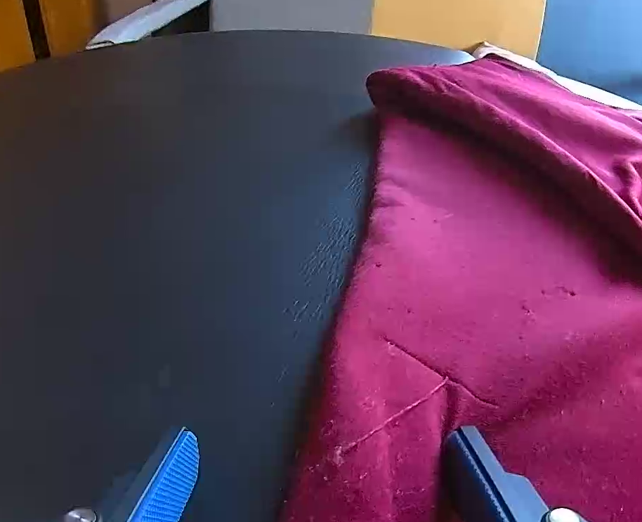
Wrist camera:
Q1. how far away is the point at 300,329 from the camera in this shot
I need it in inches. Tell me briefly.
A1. The distance from the camera to the point at 300,329 is 6.4 inches.

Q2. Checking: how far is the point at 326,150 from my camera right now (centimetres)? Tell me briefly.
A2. Looking through the camera, the point at 326,150 is about 25.8 centimetres away.

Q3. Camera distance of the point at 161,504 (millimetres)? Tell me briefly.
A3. The point at 161,504 appears at a camera distance of 83 millimetres.

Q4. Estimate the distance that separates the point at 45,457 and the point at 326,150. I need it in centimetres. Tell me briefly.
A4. Measured point to point, the point at 45,457 and the point at 326,150 are 21.8 centimetres apart.

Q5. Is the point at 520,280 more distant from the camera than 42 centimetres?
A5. nope

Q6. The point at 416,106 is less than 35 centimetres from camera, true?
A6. yep

